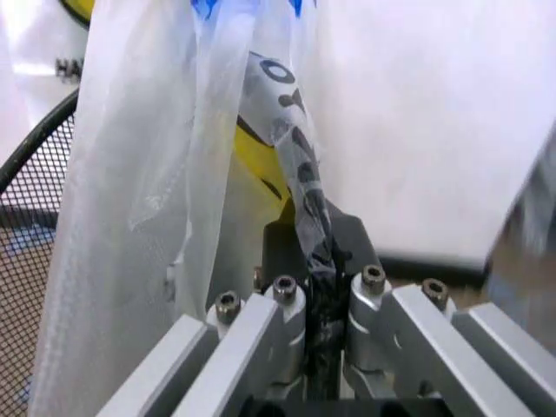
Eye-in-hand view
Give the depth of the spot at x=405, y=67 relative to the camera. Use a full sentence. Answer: Along the camera's viewing axis, the spot at x=405, y=67 is 34.4 centimetres out.
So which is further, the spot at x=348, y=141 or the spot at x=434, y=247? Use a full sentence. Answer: Of the spot at x=348, y=141 and the spot at x=434, y=247, the more distant from the viewpoint is the spot at x=434, y=247.
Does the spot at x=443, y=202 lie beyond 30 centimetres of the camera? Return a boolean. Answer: true
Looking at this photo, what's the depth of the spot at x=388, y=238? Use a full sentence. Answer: From the lens, the spot at x=388, y=238 is about 48.7 centimetres away.
